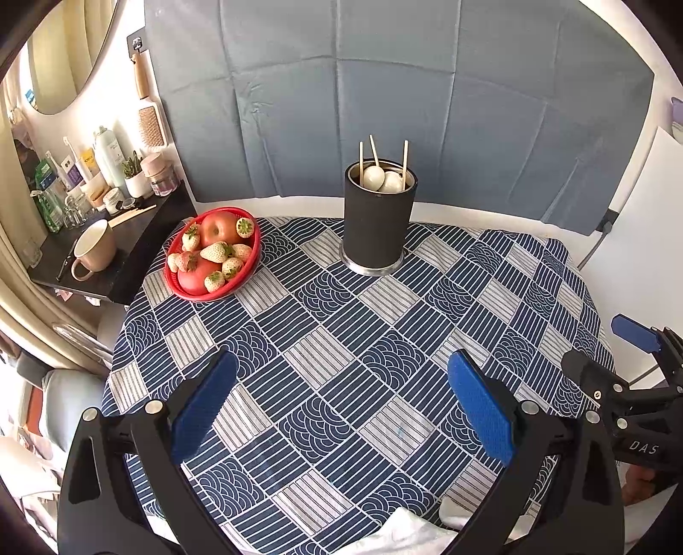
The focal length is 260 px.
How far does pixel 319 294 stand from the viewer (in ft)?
1.382

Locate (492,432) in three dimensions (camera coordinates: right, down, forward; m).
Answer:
(0.052, 0.052, 0.067)

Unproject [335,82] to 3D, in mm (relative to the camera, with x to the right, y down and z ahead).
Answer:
(-7, -336, 363)

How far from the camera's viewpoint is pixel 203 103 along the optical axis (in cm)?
38.7

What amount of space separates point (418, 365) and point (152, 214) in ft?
1.977

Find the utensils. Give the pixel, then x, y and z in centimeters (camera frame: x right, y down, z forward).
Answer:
[391, 183], at (8.0, -14.7, 38.5)

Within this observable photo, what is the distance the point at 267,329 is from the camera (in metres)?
0.382

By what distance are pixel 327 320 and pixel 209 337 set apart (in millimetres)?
188

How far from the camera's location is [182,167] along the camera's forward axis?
51.0 cm

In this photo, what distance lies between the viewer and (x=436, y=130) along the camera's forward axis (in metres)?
0.417

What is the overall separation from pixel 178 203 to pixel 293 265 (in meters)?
0.358

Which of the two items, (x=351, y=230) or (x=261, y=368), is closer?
(x=261, y=368)

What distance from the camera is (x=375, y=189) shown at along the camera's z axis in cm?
38.8

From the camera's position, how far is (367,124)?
0.425 metres

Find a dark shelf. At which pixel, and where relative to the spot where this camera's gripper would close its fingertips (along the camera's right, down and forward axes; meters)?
[124, 252], offset (-0.435, -0.086, 0.267)

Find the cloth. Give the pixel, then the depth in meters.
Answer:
[341,341], 0.372 meters

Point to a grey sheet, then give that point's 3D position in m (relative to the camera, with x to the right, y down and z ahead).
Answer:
(406, 86), at (0.114, -0.332, 0.356)

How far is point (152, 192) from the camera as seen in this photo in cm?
49.6

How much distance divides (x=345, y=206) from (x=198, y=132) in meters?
0.374

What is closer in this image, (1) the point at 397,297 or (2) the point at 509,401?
(2) the point at 509,401

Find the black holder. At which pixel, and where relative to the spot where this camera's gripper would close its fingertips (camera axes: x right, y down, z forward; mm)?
(379, 217), offset (55, -118, 226)

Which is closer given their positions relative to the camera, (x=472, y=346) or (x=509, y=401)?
(x=509, y=401)
